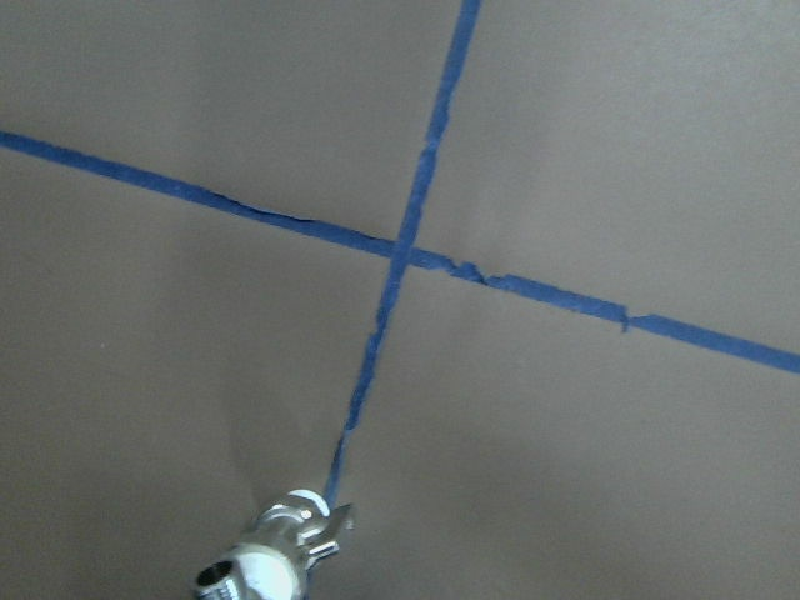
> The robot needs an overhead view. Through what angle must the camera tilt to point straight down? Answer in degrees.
6 deg.
